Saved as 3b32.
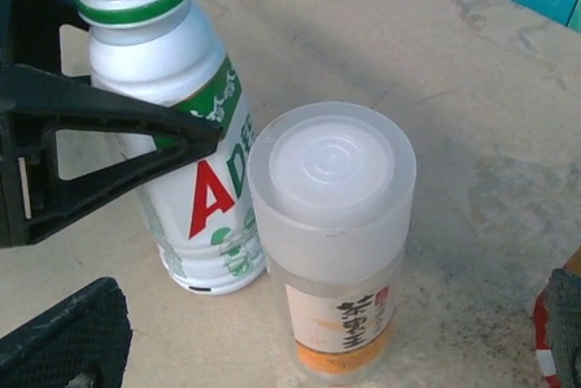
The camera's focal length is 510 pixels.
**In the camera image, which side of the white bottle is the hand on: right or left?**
right

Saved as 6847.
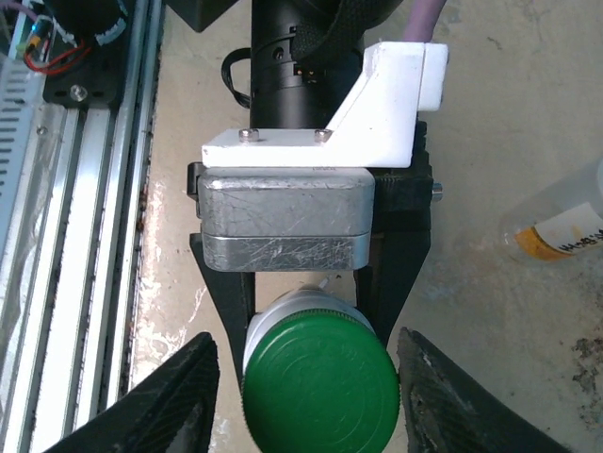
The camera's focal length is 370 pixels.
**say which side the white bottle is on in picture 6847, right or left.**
right

